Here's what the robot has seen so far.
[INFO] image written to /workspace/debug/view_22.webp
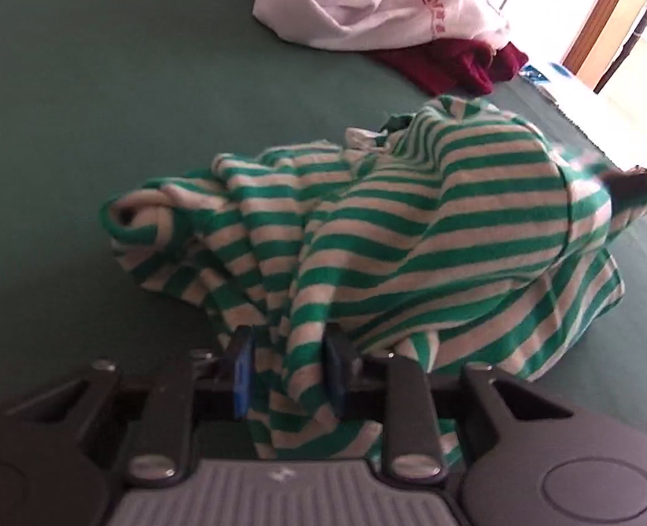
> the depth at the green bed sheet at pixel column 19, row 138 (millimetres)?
221 mm
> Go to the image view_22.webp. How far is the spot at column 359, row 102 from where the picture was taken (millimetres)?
350 mm
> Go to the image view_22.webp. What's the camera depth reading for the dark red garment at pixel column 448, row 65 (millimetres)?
415 mm
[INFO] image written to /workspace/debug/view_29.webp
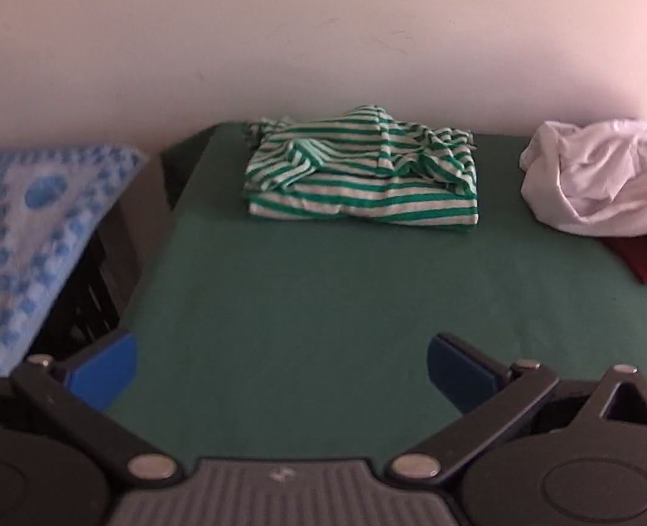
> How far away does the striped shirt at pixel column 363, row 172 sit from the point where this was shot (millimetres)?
474 mm
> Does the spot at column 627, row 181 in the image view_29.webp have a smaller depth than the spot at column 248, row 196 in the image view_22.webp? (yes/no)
No
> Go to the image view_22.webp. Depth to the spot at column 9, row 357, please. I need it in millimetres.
153 mm
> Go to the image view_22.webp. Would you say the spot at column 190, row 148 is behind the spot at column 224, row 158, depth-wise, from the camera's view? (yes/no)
Yes
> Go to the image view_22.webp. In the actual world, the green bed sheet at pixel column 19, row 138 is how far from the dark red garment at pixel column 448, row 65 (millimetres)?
390 mm
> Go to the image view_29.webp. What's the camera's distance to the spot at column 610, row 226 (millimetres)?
450 mm
